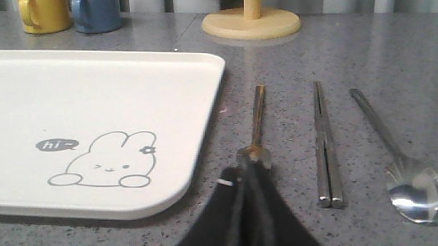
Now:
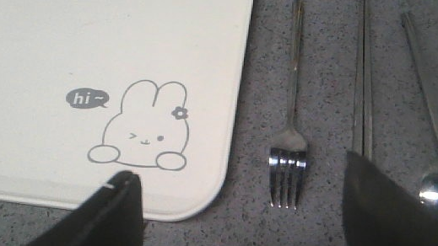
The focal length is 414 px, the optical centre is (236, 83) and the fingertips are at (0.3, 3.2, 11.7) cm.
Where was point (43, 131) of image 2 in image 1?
[7, 166]
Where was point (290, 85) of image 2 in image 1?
[254, 130]
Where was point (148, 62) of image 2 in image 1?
[121, 121]
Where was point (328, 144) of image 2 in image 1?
[294, 166]
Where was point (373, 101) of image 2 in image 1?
[333, 138]
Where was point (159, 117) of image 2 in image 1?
[126, 153]
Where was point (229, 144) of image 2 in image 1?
[193, 166]
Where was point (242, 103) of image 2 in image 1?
[210, 143]
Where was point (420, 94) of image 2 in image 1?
[375, 133]
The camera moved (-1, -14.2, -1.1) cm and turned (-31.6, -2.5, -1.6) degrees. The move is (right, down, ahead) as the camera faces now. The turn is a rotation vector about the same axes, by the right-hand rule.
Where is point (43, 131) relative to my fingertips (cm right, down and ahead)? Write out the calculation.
Same point in image 1: (7, 166)
Lens distortion: small
With the camera's turn undone = (7, 166) rotated by (31.6, 2.5, 1.6) degrees = (21, -76)
Parallax in y = -76 - 131 = -207 px
Pixels from centre = -76 - 83 = -159 px
Depth = (focal length * move down - pixels from centre * move ahead) / parallax = (414 * (-14.2) - (-159) * (-1.1)) / (-207) = (-5878.8 - 174.9) / (-207) = -6053.7 / (-207) = 29.2 cm
Right of the camera ≈ -13.5 cm
Down from the camera ≈ 3.3 cm
Offset = (right, down, depth) - fingertips = (-13.5, 3.3, 29.2) - (0.3, 3.2, 11.7) = (-13.8, 0.1, 17.5) cm
Between the fingers? no
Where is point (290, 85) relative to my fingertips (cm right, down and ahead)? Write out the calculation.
Same point in image 1: (254, 130)
Lens distortion: small
With the camera's turn undone = (254, 130) rotated by (31.6, 2.5, 1.6) degrees = (277, -111)
Parallax in y = -111 - 85 = -196 px
Pixels from centre = -111 - 83 = -194 px
Depth = (focal length * move down - pixels from centre * move ahead) / parallax = (414 * (-14.2) - (-194) * (-1.1)) / (-196) = (-5878.8 - 213.4) / (-196) = -6092.2 / (-196) = 31.1 cm
Right of the camera = (x - centre x) * depth / focal length = (290 - 236) * 31.1 / 414 = 4.1 cm
Down from the camera = (y - centre y) * depth / focal length = (85 - 83) * 31.1 / 414 = 0.2 cm
Offset = (right, down, depth) - fingertips = (4.1, 0.2, 31.1) - (0.3, 3.2, 11.7) = (3.8, -3.0, 19.4) cm
Between the fingers? no
